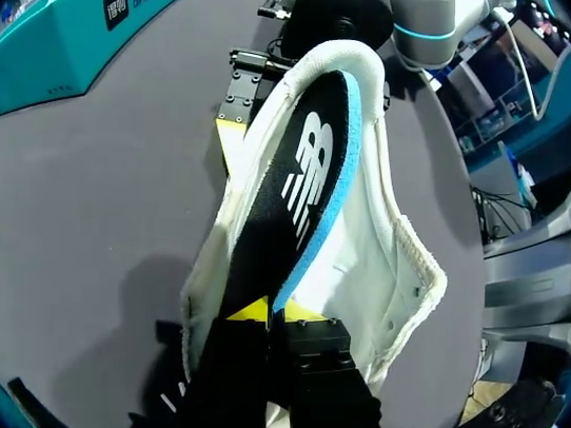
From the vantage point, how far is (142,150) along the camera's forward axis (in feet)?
0.532

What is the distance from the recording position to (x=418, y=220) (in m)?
0.227

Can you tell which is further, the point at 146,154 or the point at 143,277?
the point at 146,154

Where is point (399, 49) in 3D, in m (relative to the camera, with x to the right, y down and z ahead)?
(0.174, -0.253, 0.238)

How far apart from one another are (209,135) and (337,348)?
0.187 metres

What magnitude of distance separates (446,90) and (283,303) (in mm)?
3459

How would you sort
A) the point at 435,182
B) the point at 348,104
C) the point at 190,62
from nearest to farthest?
the point at 348,104
the point at 190,62
the point at 435,182

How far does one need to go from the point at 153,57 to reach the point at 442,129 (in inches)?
19.06

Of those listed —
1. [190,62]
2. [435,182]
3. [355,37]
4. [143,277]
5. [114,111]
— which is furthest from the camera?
[435,182]

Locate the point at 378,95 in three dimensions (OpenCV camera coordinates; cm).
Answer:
(4.6, -5.9, 9.2)

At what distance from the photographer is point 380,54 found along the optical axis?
13.66 inches

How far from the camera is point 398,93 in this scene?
0.305 m

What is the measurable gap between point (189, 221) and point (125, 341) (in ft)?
0.361

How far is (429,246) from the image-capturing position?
22.2 centimetres

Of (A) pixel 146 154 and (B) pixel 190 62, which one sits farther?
(B) pixel 190 62

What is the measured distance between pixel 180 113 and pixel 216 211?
4.23 inches

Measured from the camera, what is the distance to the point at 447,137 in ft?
1.043

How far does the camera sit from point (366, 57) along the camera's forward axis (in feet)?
0.259

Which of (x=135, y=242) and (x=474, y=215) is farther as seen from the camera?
(x=474, y=215)

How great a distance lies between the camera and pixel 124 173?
0.499 ft

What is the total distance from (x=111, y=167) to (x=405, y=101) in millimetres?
414

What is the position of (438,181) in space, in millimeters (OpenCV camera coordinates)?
(219, -47, 263)

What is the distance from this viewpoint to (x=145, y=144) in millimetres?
164
